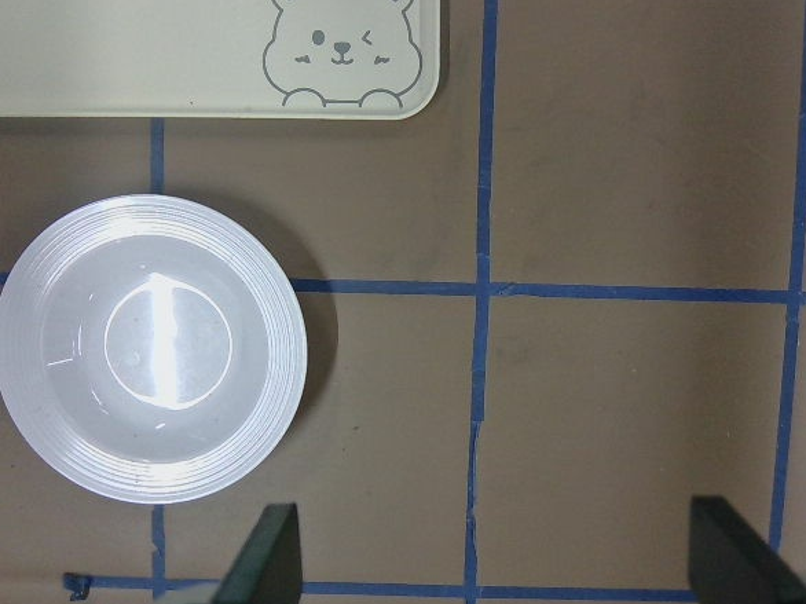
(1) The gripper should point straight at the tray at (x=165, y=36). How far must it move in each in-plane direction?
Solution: left by 21.6 centimeters, up by 20.3 centimeters
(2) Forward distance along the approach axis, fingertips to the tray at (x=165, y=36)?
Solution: 33.1 centimeters
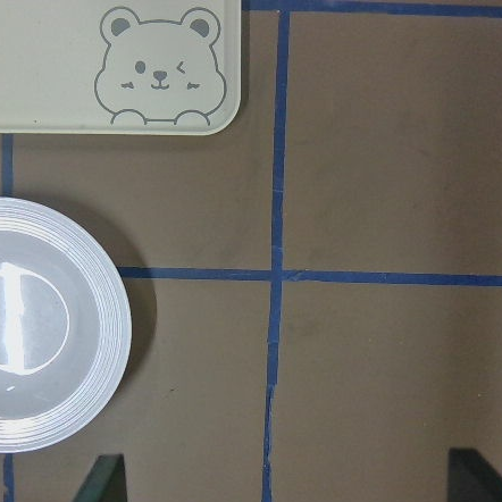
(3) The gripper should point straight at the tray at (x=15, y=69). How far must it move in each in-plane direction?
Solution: left by 21.6 centimeters, up by 20.2 centimeters
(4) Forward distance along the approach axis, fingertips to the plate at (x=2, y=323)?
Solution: 32.3 centimeters
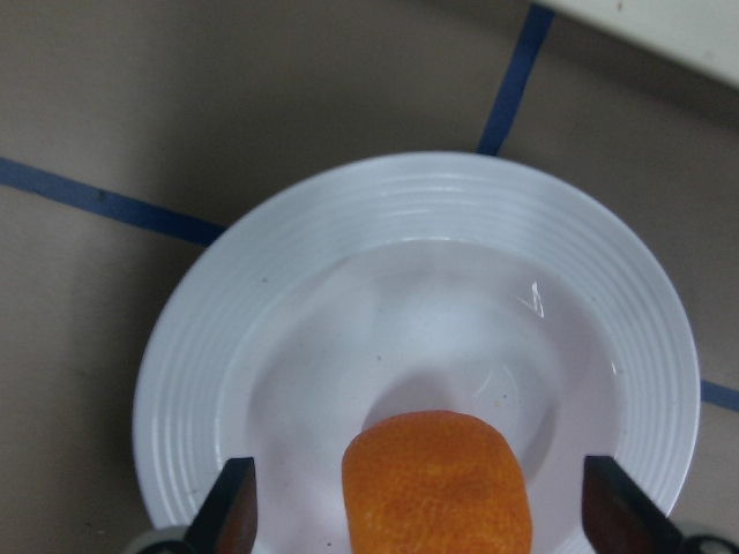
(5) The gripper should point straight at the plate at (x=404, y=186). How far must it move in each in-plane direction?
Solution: left by 0.2 centimeters, up by 8.6 centimeters
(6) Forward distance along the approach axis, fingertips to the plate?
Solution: 3.7 centimeters
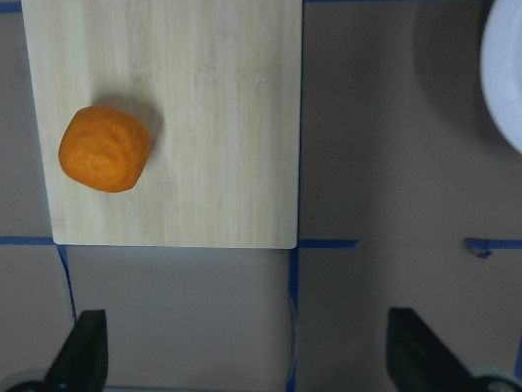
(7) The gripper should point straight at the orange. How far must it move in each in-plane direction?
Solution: left by 9.3 centimeters, up by 4.0 centimeters
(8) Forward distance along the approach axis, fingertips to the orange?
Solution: 20.5 centimeters
